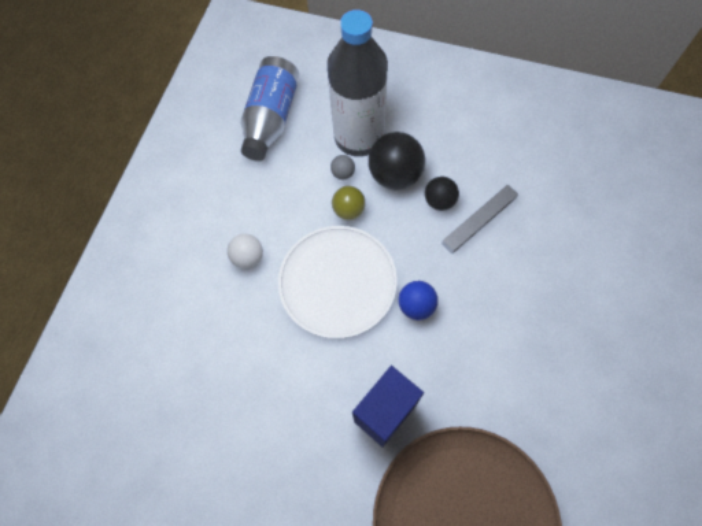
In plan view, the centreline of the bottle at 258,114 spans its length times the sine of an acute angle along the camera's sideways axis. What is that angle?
17°

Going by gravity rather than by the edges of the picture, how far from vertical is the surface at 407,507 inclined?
90°

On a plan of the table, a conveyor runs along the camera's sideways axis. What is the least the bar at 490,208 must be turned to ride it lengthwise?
41°

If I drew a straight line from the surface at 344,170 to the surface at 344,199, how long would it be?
5 cm

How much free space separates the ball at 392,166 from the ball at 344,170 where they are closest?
2 cm

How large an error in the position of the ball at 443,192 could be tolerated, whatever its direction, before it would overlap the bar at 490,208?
2 cm

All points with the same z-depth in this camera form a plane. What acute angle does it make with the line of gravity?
69°

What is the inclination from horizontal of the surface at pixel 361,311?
1°

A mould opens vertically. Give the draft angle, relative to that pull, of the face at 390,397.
90°

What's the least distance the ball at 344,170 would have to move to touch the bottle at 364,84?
1 cm

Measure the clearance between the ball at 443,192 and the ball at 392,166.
1 cm

